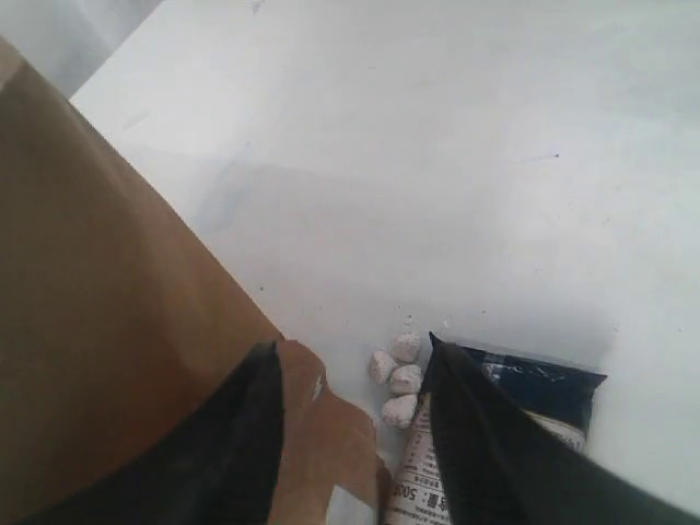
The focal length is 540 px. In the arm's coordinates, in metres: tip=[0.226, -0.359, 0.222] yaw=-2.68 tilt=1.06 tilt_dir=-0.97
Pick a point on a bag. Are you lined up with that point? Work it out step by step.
Bag: pixel (100, 307)
Going straight down, the gripper lands: below the image
Offset right in the image: about -0.067 m
Offset up in the image: about 0.025 m
Image right, in the arm's axes = (cos(yaw), sin(yaw)) = (cos(-2.68), sin(-2.68)) = (-0.895, -0.445)
Image up, in the arm's axes = (-sin(yaw), cos(yaw)) = (0.445, -0.895)
Move = offset right * image right + offset up * image up = -0.067 * (-0.895, -0.445) + 0.025 * (0.445, -0.895) = (0.071, 0.007) m
New position = tip + move = (0.226, -0.359) + (0.071, 0.007) = (0.297, -0.352) m
Distance to move = sqrt(0.071^2 + 0.007^2) = 0.071 m
Lined up (within 0.02 m)? 0.071 >= 0.02, so no
